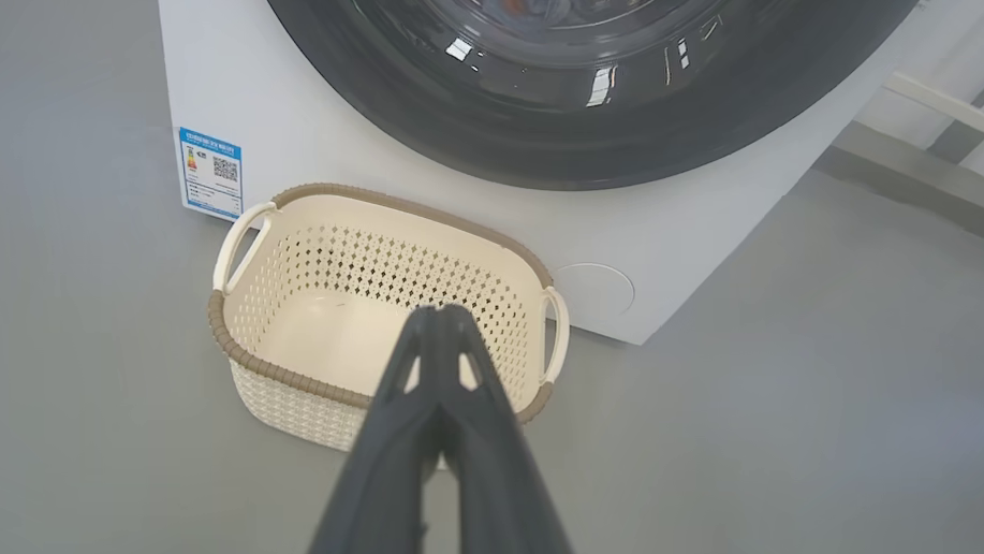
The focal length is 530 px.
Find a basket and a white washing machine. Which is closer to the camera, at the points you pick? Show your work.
Basket: at (356, 256), depth ~ 56.4 cm
White washing machine: at (562, 43), depth ~ 43.2 cm
Depths: 43.2 < 56.4
Answer: white washing machine
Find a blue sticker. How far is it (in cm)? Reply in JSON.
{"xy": [209, 156], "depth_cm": 53.4}
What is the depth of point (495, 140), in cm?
43.0
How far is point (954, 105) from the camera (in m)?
1.24
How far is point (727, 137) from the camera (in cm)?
40.0
